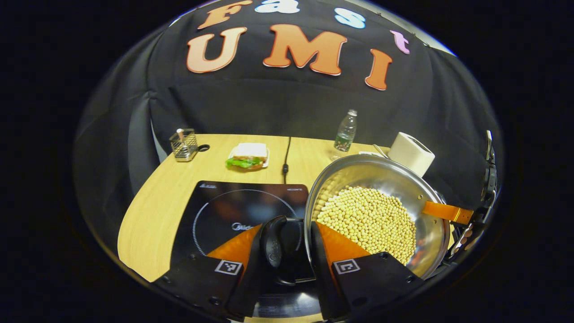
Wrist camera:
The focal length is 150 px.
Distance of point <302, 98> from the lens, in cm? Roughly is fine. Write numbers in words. Sixty-one centimetres
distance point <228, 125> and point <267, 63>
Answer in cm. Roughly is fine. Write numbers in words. Forty centimetres
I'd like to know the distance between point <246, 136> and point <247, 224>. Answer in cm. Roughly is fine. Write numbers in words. Fifty-two centimetres
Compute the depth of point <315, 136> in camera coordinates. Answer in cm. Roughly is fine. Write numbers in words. Seventy-six centimetres
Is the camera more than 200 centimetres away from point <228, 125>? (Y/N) N
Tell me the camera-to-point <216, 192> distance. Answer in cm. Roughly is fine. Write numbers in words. Twenty-nine centimetres
